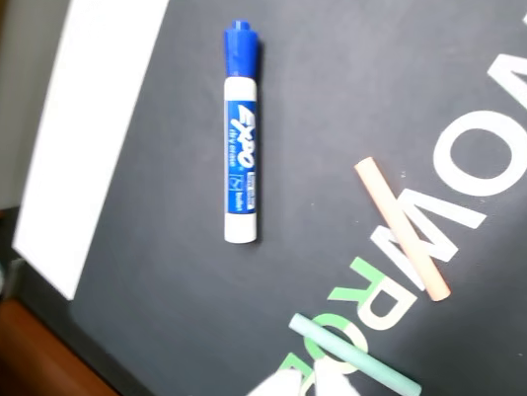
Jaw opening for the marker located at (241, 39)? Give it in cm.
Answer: 1.6 centimetres
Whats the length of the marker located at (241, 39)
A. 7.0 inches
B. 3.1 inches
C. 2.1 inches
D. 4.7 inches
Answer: D. 4.7 inches
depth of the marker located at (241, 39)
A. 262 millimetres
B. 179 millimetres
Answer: B. 179 millimetres
